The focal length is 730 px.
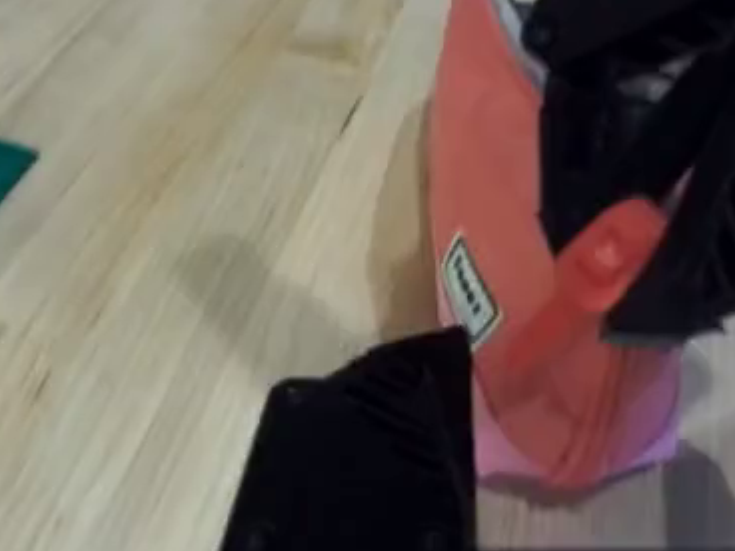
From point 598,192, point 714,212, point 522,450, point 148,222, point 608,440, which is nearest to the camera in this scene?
point 714,212

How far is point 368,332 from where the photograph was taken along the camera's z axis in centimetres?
28.3

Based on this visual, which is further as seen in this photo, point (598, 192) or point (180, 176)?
point (180, 176)

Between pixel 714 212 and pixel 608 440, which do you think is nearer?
pixel 714 212

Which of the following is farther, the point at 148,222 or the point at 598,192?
the point at 148,222

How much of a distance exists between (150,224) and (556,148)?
0.194m

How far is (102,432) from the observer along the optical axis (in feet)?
0.840

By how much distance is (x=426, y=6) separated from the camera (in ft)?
1.341

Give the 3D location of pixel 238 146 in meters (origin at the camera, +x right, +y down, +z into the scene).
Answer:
(-0.056, -0.057, 0.337)

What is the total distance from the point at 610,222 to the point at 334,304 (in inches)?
5.81

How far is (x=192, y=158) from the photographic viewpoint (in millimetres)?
331

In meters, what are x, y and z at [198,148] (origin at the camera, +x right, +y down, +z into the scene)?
(-0.073, -0.056, 0.334)

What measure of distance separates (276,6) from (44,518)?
0.274 meters

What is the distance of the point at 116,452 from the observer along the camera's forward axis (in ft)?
0.827

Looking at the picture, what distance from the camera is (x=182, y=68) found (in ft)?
1.194

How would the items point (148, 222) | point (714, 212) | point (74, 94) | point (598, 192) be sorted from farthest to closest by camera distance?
point (74, 94) > point (148, 222) > point (598, 192) > point (714, 212)

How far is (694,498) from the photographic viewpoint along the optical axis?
249 millimetres

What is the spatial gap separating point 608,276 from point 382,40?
0.855 ft

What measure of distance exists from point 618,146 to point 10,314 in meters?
0.225

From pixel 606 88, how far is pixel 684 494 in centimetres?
16.6

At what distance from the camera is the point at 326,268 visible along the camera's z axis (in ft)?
0.985

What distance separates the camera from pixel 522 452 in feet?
0.733

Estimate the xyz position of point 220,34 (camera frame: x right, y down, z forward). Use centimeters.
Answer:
(-7.2, -12.0, 38.1)
